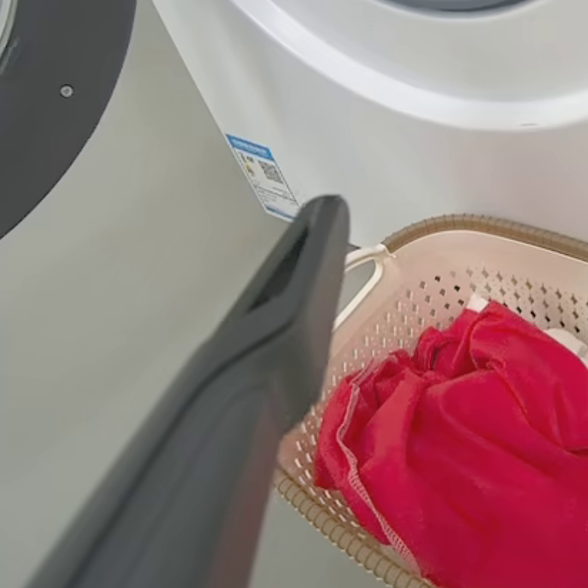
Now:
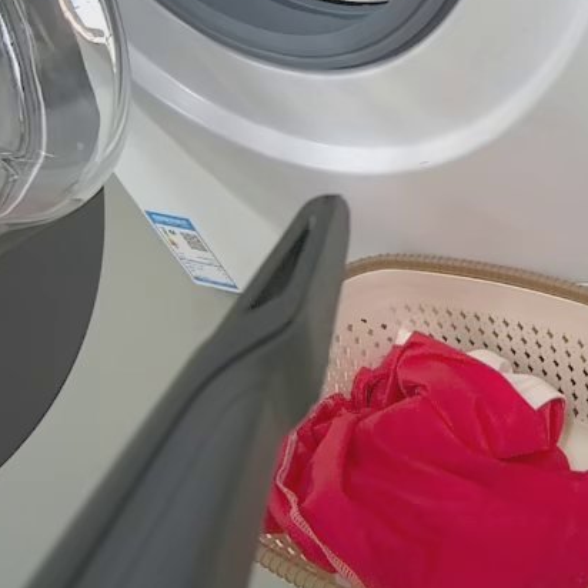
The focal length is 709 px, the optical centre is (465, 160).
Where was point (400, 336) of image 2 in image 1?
[473, 301]
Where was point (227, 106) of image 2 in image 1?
[324, 36]
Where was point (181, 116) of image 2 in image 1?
[276, 41]
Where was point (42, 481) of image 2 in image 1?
[98, 388]
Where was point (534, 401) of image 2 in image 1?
out of view
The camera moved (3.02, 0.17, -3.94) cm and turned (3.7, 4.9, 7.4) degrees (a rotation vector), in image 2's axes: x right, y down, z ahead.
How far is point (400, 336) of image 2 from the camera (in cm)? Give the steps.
In image 1: (473, 301)
Lens distortion: small
Corrected for the turn = (473, 301) rotated by (-3.7, -4.9, -7.4) degrees = (434, 351)
Disparity in x = 434 - 400 = 34 px
Pixels from centre = 434 - 465 = -31 px
Depth = (focal length * move right - pixels from centre * move ahead) / disparity = (709 * 3.02 - (-31) * (-3.94)) / 34 = (2141.18 - 122.14) / 34 = 2019.04 / 34 = 59.4 cm
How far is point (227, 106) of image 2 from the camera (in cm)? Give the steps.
In image 1: (324, 36)
Lens distortion: small
Corrected for the turn = (324, 36) rotated by (-3.7, -4.9, -7.4) degrees = (249, 104)
Disparity in x = 249 - 227 = 22 px
Pixels from centre = 249 - 465 = -216 px
Depth = (focal length * move right - pixels from centre * move ahead) / disparity = (709 * 3.02 - (-216) * (-3.94)) / 22 = (2141.18 - 851.04) / 22 = 1290.14 / 22 = 58.6 cm
